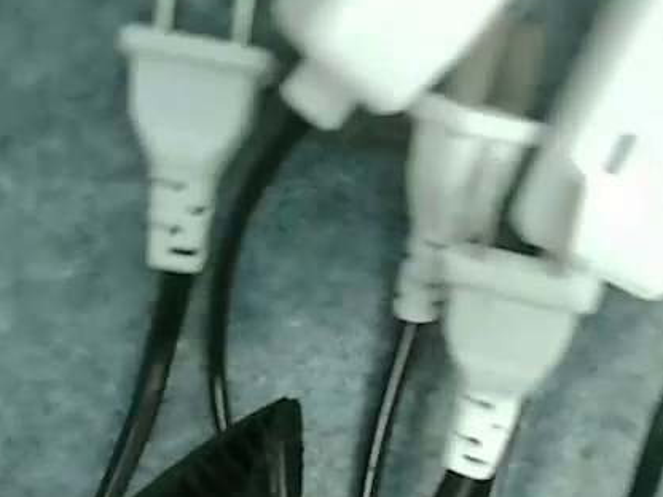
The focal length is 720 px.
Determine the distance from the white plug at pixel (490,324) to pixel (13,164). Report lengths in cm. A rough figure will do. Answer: About 9 cm.
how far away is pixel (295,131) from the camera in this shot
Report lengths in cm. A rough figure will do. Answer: About 12 cm.
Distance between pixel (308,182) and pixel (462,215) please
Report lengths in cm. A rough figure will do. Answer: About 3 cm.
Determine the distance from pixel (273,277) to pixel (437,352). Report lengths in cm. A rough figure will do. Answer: About 3 cm.
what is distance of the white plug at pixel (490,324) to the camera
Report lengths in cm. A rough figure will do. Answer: About 11 cm.
